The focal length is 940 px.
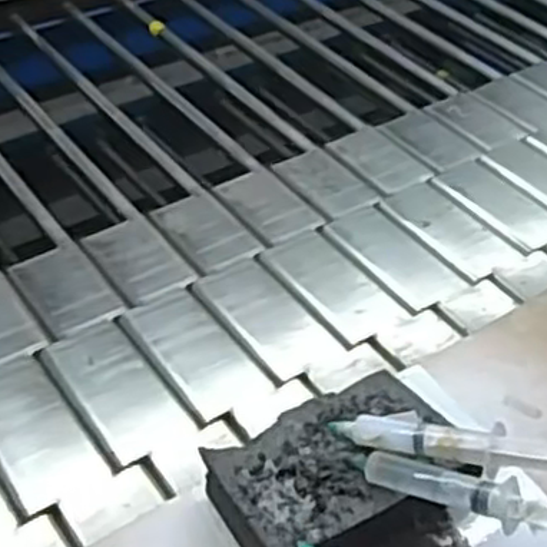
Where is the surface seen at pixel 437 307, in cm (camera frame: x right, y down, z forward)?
(12.7, 2.6, 72.5)

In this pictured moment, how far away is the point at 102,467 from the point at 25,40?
0.605 meters

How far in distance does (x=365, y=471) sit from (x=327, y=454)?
2.6 cm

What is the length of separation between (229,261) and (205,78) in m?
0.343

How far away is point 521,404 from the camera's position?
582 millimetres

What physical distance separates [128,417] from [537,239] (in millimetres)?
381

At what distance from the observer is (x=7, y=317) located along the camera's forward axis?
0.707m

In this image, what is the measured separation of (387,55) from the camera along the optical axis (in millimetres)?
1082

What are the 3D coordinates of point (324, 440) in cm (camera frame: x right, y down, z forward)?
(2.8, 9.2, 51.8)

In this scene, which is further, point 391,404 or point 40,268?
point 40,268

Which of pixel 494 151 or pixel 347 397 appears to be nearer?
pixel 347 397

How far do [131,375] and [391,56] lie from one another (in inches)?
22.98

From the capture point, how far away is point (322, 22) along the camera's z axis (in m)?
1.129

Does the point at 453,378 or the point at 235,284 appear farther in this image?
the point at 235,284

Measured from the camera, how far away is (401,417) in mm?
501

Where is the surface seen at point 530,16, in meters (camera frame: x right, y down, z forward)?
(0.321, -0.321, 1.155)

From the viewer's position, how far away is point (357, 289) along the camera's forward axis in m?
0.742

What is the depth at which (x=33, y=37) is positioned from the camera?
1051mm

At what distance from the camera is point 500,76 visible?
3.313ft

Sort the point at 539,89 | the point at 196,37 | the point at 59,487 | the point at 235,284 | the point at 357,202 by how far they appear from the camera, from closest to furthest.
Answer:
1. the point at 59,487
2. the point at 235,284
3. the point at 357,202
4. the point at 539,89
5. the point at 196,37

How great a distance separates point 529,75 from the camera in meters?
1.017

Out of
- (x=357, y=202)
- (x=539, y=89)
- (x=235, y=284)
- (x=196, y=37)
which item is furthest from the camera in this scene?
(x=196, y=37)

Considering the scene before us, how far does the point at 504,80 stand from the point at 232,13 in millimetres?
343
